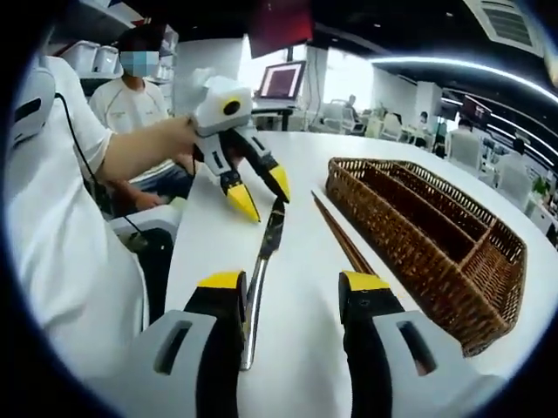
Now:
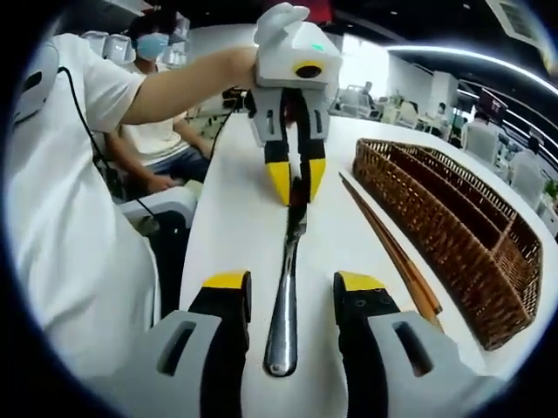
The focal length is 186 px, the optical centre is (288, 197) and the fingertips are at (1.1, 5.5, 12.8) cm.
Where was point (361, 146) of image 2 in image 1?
[332, 166]
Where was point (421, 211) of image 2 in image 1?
[388, 226]
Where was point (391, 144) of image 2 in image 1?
[364, 162]
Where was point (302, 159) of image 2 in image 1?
[264, 179]
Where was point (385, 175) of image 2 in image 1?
[354, 193]
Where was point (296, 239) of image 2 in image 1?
[267, 254]
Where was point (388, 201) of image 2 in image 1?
[358, 217]
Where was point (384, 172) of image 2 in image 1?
[353, 190]
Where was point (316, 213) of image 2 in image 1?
[288, 230]
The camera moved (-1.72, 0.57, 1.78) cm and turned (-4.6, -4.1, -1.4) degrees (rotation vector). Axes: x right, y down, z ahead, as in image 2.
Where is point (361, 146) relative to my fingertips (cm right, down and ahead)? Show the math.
Same point in image 1: (332, 166)
Lens distortion: too large to triangulate
Depth ≈ 25.0 cm
Right of the camera ≈ 10.6 cm
Down from the camera ≈ -7.4 cm
From the fingertips = (right, down, depth) - fingertips = (10.6, -7.4, 25.0) - (1.1, 5.5, 12.8) = (9.5, -12.9, 12.2) cm
Between the fingers? no
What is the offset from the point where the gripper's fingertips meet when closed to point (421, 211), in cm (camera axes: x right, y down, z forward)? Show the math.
Same point in image 1: (388, 226)
Lens distortion: too large to triangulate
Depth ≈ 14.9 cm
Right of the camera ≈ 13.2 cm
Down from the camera ≈ 1.4 cm
From the fingertips = (right, down, depth) - fingertips = (13.2, 1.4, 14.9) - (1.1, 5.5, 12.8) = (12.1, -4.1, 2.1) cm
Between the fingers? no
